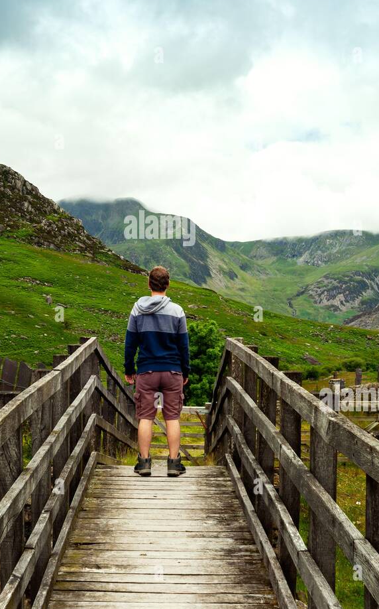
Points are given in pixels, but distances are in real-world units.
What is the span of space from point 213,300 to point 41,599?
2415 inches

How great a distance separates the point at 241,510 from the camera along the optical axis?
5.84 m

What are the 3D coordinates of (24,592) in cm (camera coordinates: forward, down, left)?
(345, 180, 104)

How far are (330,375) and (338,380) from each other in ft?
45.7

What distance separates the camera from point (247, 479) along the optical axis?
5987 mm

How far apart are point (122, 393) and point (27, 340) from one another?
52.0 ft

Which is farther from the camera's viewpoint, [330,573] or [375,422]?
[375,422]

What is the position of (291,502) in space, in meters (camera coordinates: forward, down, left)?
(4.38, 1.54, -0.80)

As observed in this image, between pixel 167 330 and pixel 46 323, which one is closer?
pixel 167 330

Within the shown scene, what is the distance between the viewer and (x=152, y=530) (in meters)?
5.34

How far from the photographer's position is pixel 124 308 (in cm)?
4129

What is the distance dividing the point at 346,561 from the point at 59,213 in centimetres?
7319

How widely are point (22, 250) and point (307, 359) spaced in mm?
28341

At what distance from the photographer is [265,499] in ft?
15.7

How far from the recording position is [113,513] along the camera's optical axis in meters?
5.70

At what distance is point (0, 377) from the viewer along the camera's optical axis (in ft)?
36.4

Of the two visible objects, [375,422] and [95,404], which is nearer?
[95,404]

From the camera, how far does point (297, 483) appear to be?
3.84 m

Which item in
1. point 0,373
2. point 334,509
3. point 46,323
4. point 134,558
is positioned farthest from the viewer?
point 46,323

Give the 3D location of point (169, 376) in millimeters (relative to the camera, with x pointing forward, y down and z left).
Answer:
(6685, 883, 257)

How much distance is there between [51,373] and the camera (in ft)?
15.0

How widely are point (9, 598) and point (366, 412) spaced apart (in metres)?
18.0

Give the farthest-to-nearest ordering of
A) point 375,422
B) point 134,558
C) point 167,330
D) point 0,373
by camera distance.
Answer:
1. point 375,422
2. point 0,373
3. point 167,330
4. point 134,558
